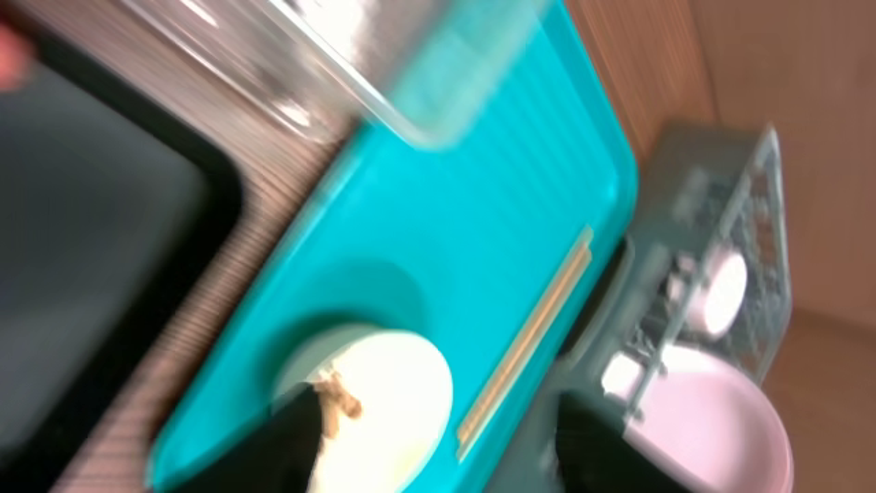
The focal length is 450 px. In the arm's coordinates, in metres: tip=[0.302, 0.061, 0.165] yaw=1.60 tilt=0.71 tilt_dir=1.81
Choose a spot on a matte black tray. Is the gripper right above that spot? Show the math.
Matte black tray: at (119, 186)
Where the gripper would land: (214, 230)
Gap right in the picture ≈ -0.035 m
Gap up in the picture ≈ 0.026 m
Picture right, in the arm's axes = (cos(yaw), sin(yaw)) = (cos(1.60), sin(1.60)) = (-0.029, 1.000)
Picture up, in the arm's axes = (-sin(yaw), cos(yaw)) = (-1.000, -0.029)
Move = gap right × picture right + gap up × picture up = -0.035 × (-0.029, 1.000) + 0.026 × (-1.000, -0.029) = (-0.025, -0.036) m
Target = tip + move = (0.302, 0.061) + (-0.025, -0.036) = (0.277, 0.025) m
Length of the move = √((-0.025)² + (-0.036)²) = 0.044 m
Lined up (within 0.02 m)? 0.044 ≥ 0.02, so no
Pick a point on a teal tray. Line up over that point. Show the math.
Teal tray: at (424, 247)
Where the gripper would land: (214, 230)
Gap right in the picture ≈ 0.133 m
Gap up in the picture ≈ -0.036 m
Picture right, in the arm's axes = (cos(yaw), sin(yaw)) = (cos(1.60), sin(1.60)) = (-0.029, 1.000)
Picture up, in the arm's axes = (-sin(yaw), cos(yaw)) = (-1.000, -0.029)
Move = gap right × picture right + gap up × picture up = 0.133 × (-0.029, 1.000) + (-0.036) × (-1.000, -0.029) = (0.032, 0.134) m
Target = tip + move = (0.302, 0.061) + (0.032, 0.134) = (0.334, 0.195) m
Length of the move = √(0.032² + 0.134²) = 0.138 m
Lined up to begin with (within 0.02 m)? 0.138 ≥ 0.02, so no
